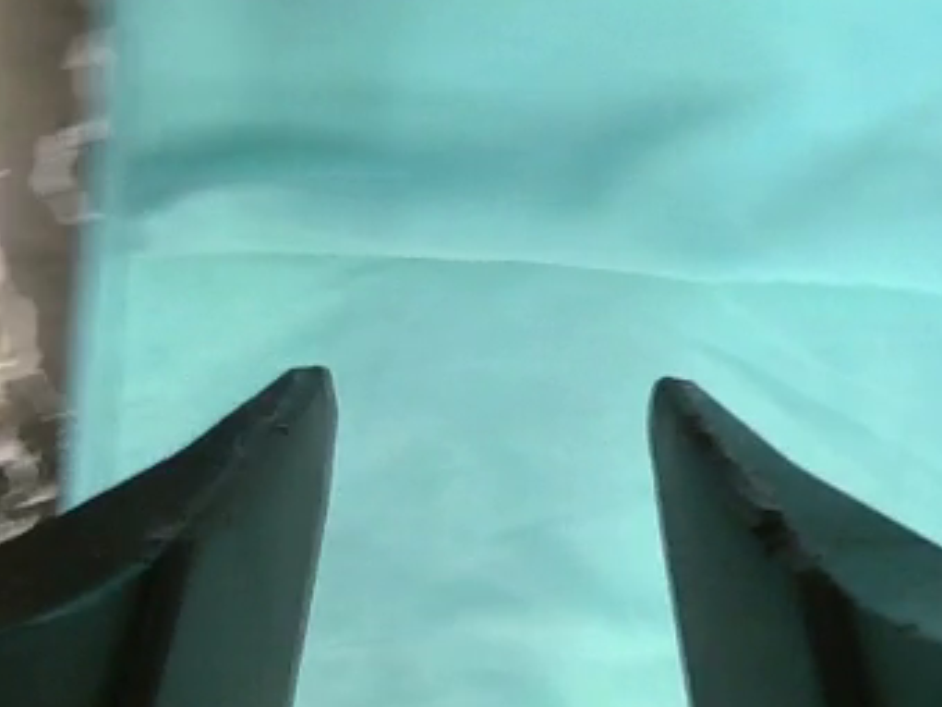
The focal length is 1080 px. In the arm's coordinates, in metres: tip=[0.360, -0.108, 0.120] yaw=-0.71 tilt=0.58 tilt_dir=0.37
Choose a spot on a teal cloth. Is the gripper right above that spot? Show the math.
Teal cloth: pixel (544, 87)
Where the gripper would land: (356, 186)
Error right in the image: about 0.043 m
Error up in the image: about 0.020 m
Image right, in the arm's axes = (cos(yaw), sin(yaw)) = (cos(-0.71), sin(-0.71)) = (0.758, -0.652)
Image up, in the arm's axes = (-sin(yaw), cos(yaw)) = (0.652, 0.758)
Move = error right * image right + error up * image up = 0.043 * (0.758, -0.652) + 0.020 * (0.652, 0.758) = (0.046, -0.013) m
New position = tip + move = (0.360, -0.108) + (0.046, -0.013) = (0.406, -0.121) m
Distance to move = sqrt(0.046^2 + (-0.013)^2) = 0.048 m
Lined up (within 0.02 m)? 0.048 >= 0.02, so no
